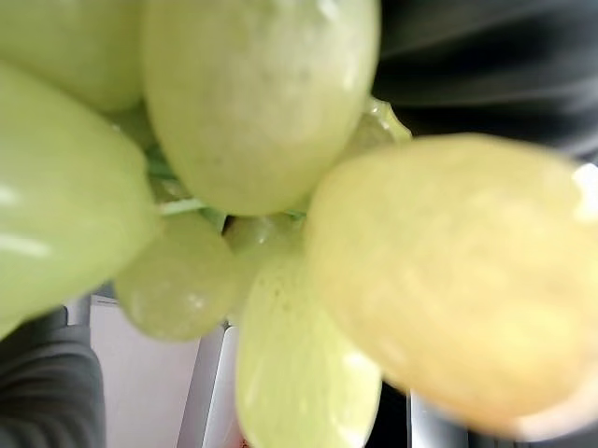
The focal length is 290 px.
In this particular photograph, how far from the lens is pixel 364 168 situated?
6.1 cm

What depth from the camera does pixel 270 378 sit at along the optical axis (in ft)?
0.210

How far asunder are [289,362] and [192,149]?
1.92 inches

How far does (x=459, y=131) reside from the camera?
0.062 m

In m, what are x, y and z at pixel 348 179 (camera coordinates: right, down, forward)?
(0.009, -0.013, 0.062)

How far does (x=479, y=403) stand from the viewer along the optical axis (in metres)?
0.058

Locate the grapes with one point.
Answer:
(263, 103)

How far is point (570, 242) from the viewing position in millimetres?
53

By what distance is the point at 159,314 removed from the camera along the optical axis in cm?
6.5

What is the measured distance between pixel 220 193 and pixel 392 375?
54 millimetres

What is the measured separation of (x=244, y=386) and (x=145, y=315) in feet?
0.088

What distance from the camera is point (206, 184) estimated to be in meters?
0.061

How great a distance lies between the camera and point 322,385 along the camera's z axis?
0.207ft

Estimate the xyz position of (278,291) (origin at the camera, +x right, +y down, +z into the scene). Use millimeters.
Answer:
(-6, 12, 67)
